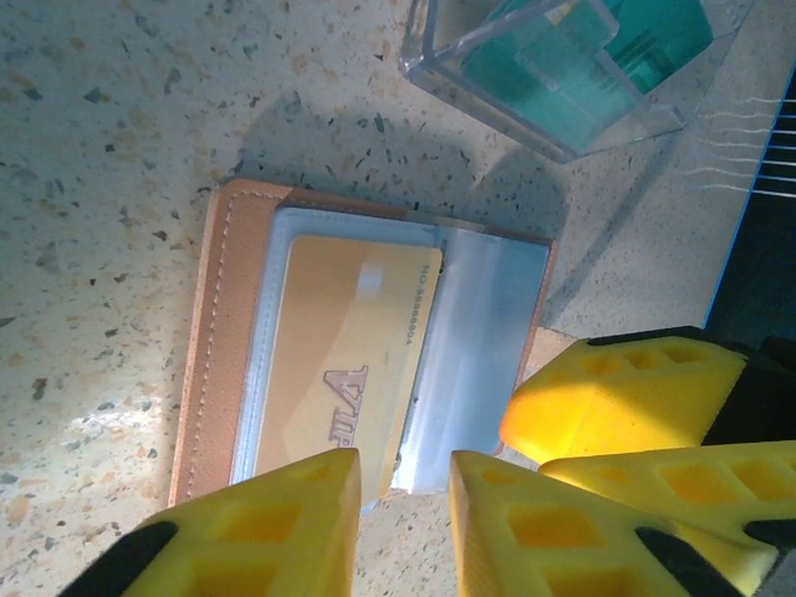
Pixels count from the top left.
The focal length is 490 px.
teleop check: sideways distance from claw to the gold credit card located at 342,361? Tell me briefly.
That's 1.7 centimetres to the left.
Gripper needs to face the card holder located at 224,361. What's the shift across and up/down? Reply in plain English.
4.0 centimetres to the left and 1.2 centimetres up in the gripper frame.
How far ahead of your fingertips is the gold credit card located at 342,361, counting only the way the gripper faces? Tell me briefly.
4.0 centimetres ahead.
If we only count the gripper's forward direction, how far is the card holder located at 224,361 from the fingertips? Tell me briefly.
2.1 centimetres from the fingertips.
